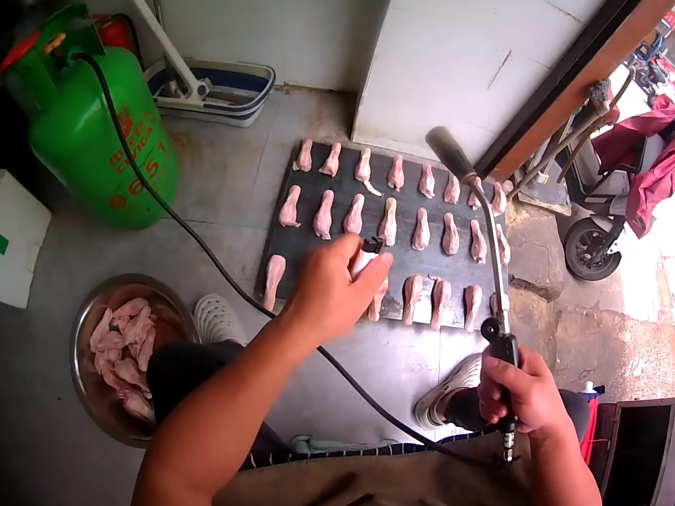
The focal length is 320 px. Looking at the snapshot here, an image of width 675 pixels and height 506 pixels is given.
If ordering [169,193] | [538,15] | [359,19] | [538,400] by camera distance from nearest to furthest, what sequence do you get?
[538,400], [538,15], [169,193], [359,19]

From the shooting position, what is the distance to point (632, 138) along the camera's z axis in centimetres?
102.0

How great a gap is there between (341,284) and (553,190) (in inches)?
51.59

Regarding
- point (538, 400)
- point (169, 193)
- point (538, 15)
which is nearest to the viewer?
point (538, 400)

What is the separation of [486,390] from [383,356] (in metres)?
0.530

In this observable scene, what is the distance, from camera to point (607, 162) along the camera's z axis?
1.271 meters

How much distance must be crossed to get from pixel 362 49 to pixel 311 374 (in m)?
1.068

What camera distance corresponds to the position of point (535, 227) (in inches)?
43.34

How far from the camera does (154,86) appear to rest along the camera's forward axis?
0.907m

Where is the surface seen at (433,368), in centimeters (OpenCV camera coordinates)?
(25.8, 31.6, 79.4)

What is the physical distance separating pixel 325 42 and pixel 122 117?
797 mm

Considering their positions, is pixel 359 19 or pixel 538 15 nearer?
pixel 538 15

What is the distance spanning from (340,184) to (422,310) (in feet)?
1.389

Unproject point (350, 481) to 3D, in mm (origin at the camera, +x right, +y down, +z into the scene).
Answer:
(9, 308, 347)

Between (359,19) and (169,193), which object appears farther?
(359,19)

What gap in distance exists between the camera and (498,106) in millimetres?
729

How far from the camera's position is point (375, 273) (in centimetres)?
30.2

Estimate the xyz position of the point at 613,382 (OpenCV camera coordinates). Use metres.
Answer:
(1.874, 0.886, 1.413)

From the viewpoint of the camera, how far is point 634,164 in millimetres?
1040

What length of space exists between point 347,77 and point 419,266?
28.93 inches

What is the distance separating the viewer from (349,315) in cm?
29.2

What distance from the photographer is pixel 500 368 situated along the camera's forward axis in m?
0.266

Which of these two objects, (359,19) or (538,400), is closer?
(538,400)
